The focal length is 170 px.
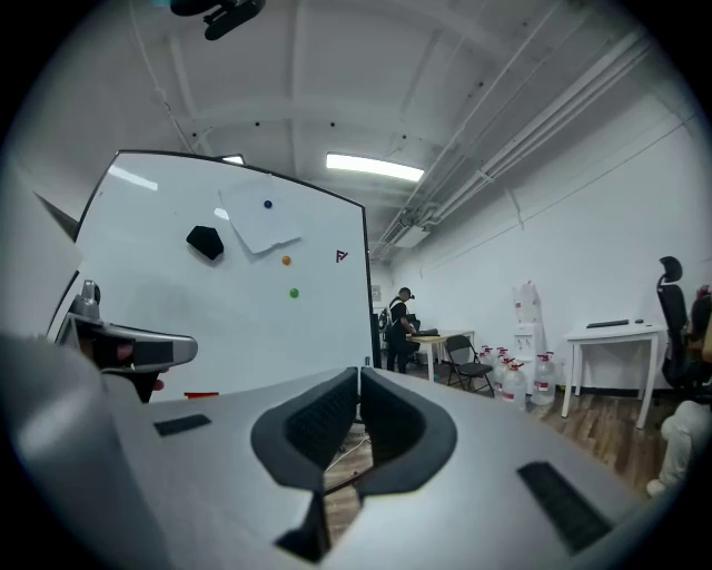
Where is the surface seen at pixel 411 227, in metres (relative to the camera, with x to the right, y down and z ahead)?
(1.085, -1.238, 3.401)

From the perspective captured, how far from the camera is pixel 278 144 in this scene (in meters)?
2.045

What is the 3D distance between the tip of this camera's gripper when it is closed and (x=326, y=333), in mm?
534

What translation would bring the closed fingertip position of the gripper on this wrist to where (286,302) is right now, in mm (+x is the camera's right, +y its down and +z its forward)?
(-245, 4, 438)

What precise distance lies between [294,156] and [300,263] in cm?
273.2

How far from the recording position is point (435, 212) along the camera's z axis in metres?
2.784

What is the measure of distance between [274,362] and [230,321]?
18.6 cm

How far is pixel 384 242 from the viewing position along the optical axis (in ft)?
14.546

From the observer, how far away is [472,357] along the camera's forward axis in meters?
2.589

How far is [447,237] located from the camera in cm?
325.9

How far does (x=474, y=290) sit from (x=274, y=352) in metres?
3.125

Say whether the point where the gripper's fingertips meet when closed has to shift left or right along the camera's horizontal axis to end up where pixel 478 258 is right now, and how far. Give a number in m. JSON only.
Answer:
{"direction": "right", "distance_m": 2.030}

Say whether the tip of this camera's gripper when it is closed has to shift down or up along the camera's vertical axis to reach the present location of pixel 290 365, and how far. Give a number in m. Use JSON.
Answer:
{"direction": "down", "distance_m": 0.215}

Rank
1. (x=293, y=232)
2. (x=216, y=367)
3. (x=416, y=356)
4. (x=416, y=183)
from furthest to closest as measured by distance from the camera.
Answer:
(x=416, y=356) → (x=416, y=183) → (x=293, y=232) → (x=216, y=367)

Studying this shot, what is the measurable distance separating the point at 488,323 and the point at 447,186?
2.560m

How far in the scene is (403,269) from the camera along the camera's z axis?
518.3cm

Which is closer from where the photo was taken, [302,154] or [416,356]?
[302,154]

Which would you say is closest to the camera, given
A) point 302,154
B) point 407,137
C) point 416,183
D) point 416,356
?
point 407,137

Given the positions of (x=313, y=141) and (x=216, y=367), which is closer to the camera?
(x=216, y=367)

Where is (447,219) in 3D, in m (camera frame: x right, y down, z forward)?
(1.862, -1.400, 3.208)

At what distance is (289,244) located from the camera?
0.588m

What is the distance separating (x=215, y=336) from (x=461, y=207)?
3791mm

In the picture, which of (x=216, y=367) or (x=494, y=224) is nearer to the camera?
(x=216, y=367)

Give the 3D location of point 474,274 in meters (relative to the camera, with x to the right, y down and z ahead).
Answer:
(2.006, -0.196, 2.619)

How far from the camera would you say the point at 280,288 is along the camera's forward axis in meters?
0.541

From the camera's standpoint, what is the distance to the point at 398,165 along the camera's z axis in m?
1.746

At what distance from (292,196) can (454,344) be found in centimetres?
239.9
